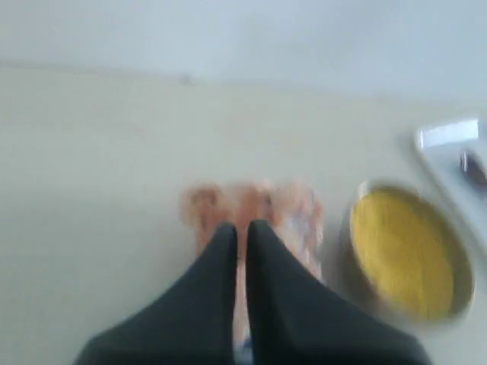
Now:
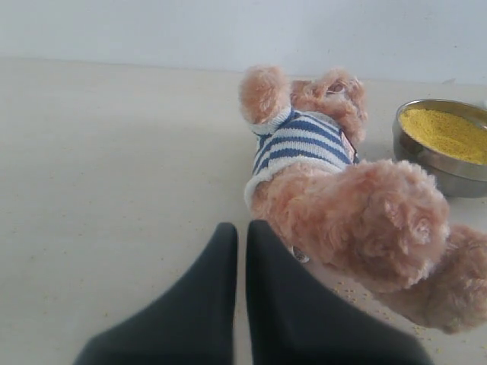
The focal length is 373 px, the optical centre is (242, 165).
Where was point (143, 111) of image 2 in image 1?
[30, 183]
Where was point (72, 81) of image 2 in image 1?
out of view
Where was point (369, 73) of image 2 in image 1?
[303, 110]
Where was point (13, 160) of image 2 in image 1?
out of view
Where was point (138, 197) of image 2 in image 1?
out of view
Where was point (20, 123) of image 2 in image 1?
out of view
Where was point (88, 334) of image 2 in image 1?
out of view
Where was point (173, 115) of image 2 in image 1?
[74, 189]
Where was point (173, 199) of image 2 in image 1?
out of view
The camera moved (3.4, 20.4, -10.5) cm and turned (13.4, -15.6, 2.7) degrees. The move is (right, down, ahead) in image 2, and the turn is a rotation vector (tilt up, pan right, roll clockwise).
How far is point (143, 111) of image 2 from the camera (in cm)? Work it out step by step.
Same point in image 1: (30, 183)
Lens distortion: small
With the camera's turn undone = (30, 183) rotated by (-13.4, 15.6, -2.7) degrees = (147, 274)
Shift in y = 274 - 111 = 163 px
Pixels from centre = 274 - 165 = 109 px
Depth = (focal length · move down - pixels from centre · move ahead) / shift = (373 · 20.4 - 109 · (-10.5)) / 163 = (7609.2 - (-1144.5)) / 163 = 8753.7 / 163 = 53.7 cm
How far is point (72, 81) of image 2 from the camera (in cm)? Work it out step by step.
Same point in image 1: out of view, so can't triangulate
Depth by eye ≈ 60.5 cm
